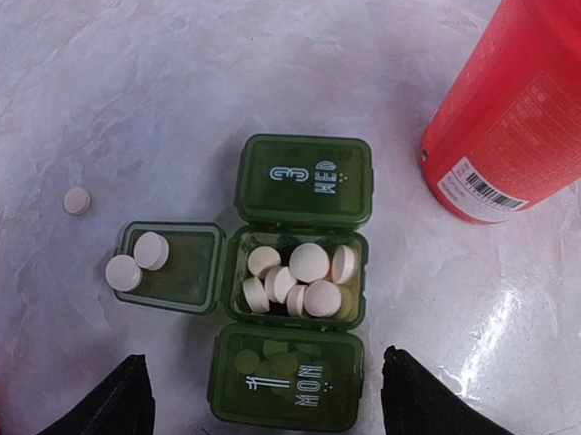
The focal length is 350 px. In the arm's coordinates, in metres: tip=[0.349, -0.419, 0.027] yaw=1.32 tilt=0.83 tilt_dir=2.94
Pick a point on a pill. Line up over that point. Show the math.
Pill: pixel (322, 299)
Spot straight below the gripper: (266, 372)
Error right in the picture: about 0.017 m
Error up in the picture: about 0.022 m
Picture right, in the arm's axes = (cos(yaw), sin(yaw)) = (cos(1.32), sin(1.32)) = (0.248, 0.969)
Picture up, in the arm's axes = (-sin(yaw), cos(yaw)) = (-0.969, 0.248)
Move = error right * picture right + error up * picture up = 0.017 * (0.248, 0.969) + 0.022 * (-0.969, 0.248) = (-0.017, 0.022) m
New position = tip + move = (0.349, -0.419) + (-0.017, 0.022) = (0.332, -0.397) m
Length of the move = sqrt((-0.017)^2 + 0.022^2) = 0.028 m
Lined up already (within 0.02 m)? 0.028 >= 0.02, so no
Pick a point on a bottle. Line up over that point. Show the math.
Bottle: pixel (502, 142)
Spot straight below the gripper: (266, 372)
Error right in the picture: about 0.067 m
Error up in the picture: about 0.055 m
Picture right, in the arm's axes = (cos(yaw), sin(yaw)) = (cos(1.32), sin(1.32)) = (0.248, 0.969)
Picture up, in the arm's axes = (-sin(yaw), cos(yaw)) = (-0.969, 0.248)
Move = error right * picture right + error up * picture up = 0.067 * (0.248, 0.969) + 0.055 * (-0.969, 0.248) = (-0.037, 0.079) m
New position = tip + move = (0.349, -0.419) + (-0.037, 0.079) = (0.312, -0.340) m
Length of the move = sqrt((-0.037)^2 + 0.079^2) = 0.087 m
Lined up already (within 0.02 m)? 0.087 >= 0.02, so no
